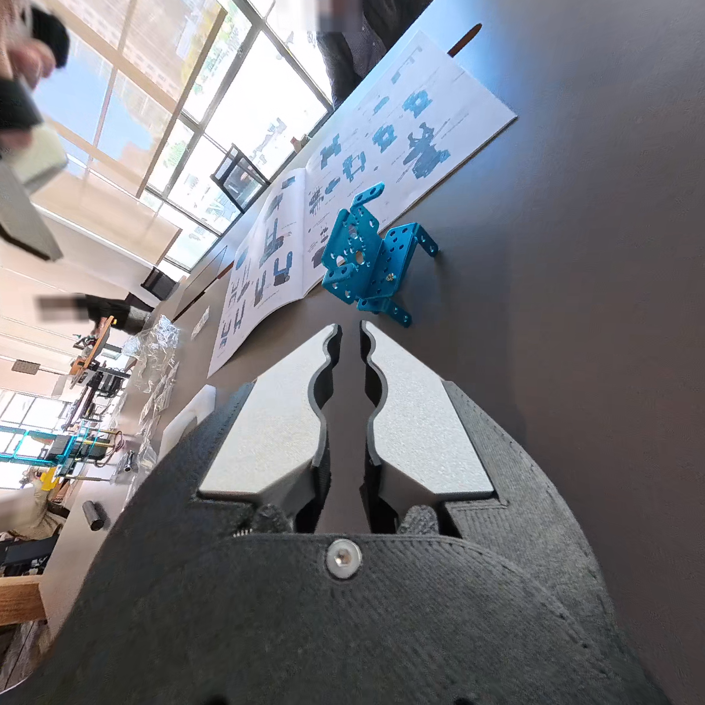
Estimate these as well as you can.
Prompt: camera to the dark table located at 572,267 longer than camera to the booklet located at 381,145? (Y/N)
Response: N

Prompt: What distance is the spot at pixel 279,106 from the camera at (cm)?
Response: That's 303.3 centimetres.

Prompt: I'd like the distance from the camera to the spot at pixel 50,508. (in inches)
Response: Estimated at 126.5 inches.

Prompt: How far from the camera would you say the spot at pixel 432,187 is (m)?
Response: Looks like 0.218 metres.

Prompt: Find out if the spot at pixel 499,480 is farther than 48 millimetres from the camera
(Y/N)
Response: Y

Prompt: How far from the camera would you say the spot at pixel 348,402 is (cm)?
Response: Roughly 19.2 centimetres.

